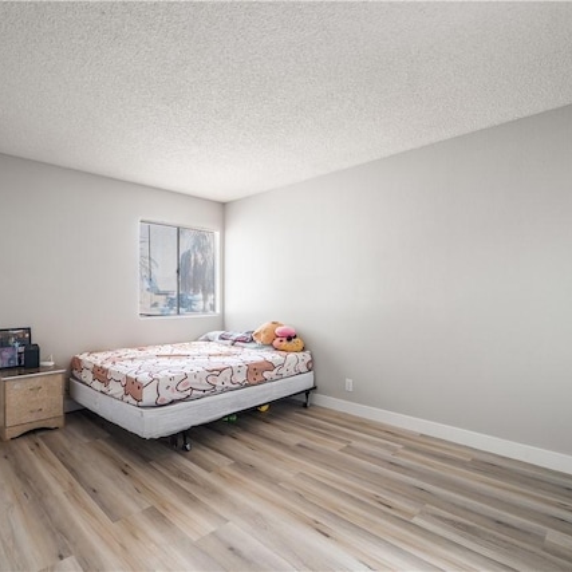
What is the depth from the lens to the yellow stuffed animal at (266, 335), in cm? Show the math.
Opposite edges: (276, 321), (262, 345)
True size parallel to the image plane ~ 32.5 cm
Size in the image = sqrt((276 - 262)**2 + (345 - 321)**2) = 28 px
Focal length ~ 390 px
Distance = focal length * true size / size in the image = 390 * 32.5 / 28 = 452.7 cm
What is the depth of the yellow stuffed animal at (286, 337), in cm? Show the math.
Opposite edges: (271, 344), (304, 344)
True size parallel to the image plane ~ 37.7 cm
Size in the image = 304 - 271 = 33 px
Distance = focal length * true size / size in the image = 390 * 37.7 / 33 = 445.5 cm
